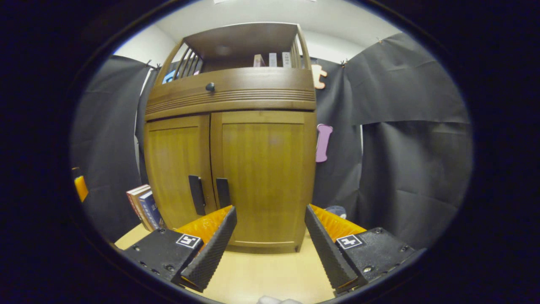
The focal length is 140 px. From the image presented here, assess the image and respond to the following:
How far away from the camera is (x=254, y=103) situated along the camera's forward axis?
31.8cm

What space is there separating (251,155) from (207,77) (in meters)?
0.298

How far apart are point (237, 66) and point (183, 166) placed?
740 millimetres

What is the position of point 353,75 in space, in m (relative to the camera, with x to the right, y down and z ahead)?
(0.698, -0.767, 0.782)

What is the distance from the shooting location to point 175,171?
1.109 ft

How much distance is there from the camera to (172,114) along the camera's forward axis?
310 mm

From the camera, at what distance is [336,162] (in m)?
0.931

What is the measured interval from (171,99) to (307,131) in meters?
0.430

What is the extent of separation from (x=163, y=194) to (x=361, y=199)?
121.3 centimetres

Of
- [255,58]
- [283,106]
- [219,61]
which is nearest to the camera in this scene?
[283,106]

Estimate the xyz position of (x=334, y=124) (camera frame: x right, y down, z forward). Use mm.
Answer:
(473, -260, 908)

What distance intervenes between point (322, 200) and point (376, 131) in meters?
0.712

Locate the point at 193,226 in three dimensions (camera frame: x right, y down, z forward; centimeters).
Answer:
(-7.0, 7.2, 9.0)

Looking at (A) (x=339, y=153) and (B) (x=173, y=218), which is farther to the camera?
(A) (x=339, y=153)

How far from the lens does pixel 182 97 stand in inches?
12.13

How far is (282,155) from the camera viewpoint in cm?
34.1

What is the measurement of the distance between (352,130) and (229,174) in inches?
39.06

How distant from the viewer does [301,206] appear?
1.198 feet

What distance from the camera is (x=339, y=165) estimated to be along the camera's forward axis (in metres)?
0.933

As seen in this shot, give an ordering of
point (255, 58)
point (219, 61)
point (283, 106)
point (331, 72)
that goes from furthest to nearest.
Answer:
1. point (331, 72)
2. point (219, 61)
3. point (255, 58)
4. point (283, 106)

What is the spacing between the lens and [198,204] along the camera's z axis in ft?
1.046

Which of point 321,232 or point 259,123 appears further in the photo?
point 259,123
